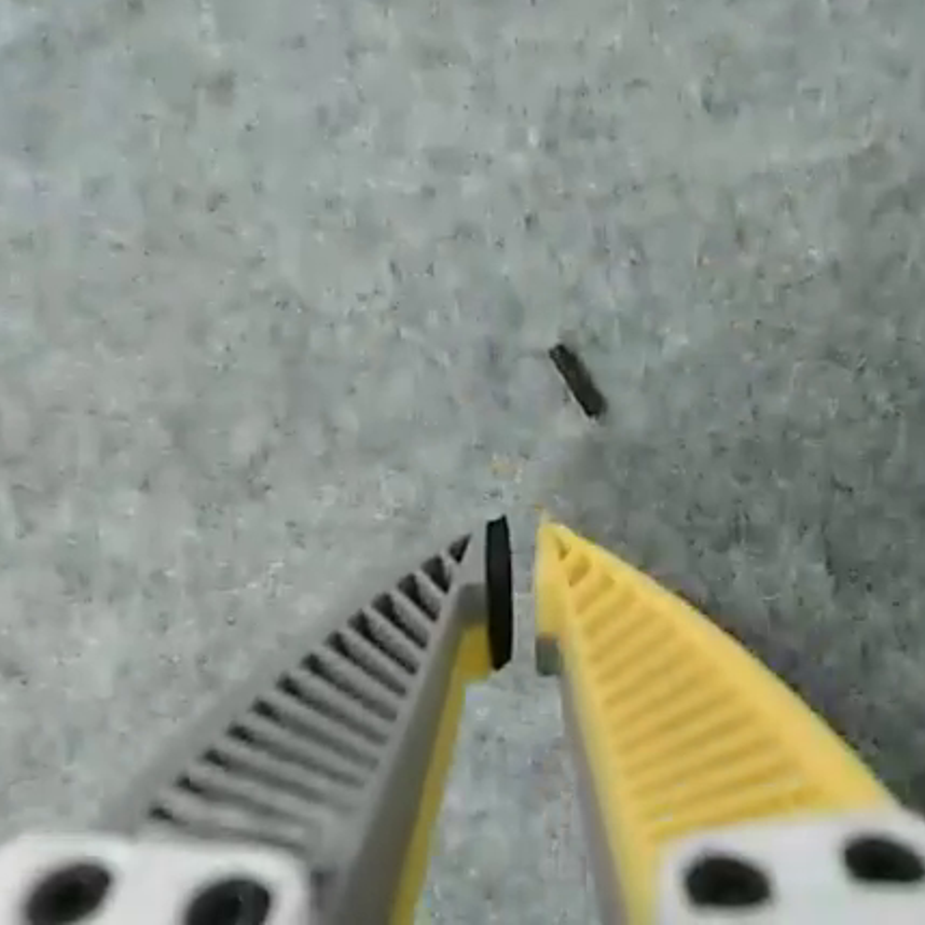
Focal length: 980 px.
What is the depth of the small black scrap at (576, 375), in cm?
14.6
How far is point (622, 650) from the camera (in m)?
0.11
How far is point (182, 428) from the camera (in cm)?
16.0
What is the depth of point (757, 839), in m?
0.08
